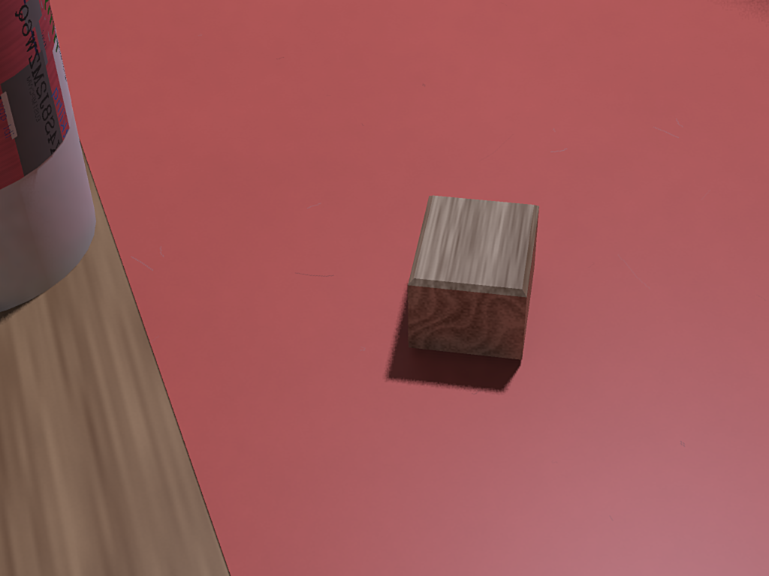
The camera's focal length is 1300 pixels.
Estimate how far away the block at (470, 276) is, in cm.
36.3
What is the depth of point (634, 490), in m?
0.32
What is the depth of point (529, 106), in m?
0.44
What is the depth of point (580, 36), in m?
0.47
